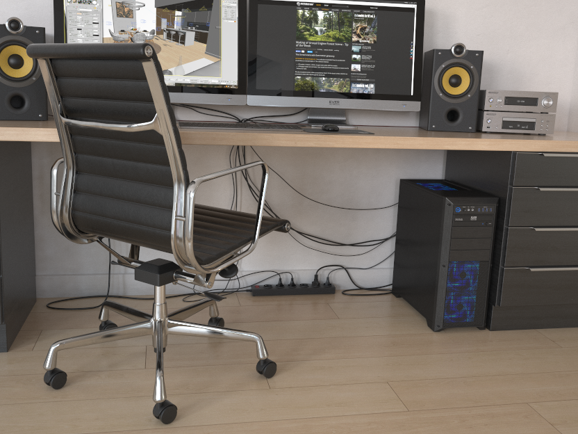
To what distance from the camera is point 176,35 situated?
7.68 feet

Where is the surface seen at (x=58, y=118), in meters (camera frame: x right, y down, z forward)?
(-0.67, -0.29, 1.78)

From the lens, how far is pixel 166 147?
158 cm

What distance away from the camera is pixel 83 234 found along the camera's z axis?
6.32 feet

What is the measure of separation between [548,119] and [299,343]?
4.41 ft

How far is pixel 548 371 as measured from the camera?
6.85 ft

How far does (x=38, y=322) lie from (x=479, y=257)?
1.67 metres

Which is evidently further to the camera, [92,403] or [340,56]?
[340,56]

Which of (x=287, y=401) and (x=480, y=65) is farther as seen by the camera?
(x=480, y=65)

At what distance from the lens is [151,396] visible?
181 cm

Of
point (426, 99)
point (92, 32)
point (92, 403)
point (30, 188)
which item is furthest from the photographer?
point (426, 99)

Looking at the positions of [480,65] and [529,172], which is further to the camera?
[480,65]

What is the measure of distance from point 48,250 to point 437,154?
175cm

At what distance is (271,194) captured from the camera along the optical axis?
2.69 m

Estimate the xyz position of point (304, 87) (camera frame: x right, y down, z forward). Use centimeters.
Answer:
(6, -52, 247)

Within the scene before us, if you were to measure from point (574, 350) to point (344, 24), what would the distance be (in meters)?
1.51

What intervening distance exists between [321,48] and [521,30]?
98 centimetres

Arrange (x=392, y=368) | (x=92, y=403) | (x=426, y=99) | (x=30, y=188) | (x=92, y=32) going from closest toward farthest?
(x=92, y=403), (x=392, y=368), (x=92, y=32), (x=30, y=188), (x=426, y=99)

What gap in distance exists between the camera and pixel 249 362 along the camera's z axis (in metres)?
2.06

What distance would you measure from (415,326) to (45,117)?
1598 mm

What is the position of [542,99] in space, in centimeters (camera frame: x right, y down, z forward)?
(102, -47, 248)

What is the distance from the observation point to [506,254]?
2311 millimetres

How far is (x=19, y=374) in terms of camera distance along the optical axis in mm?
1908
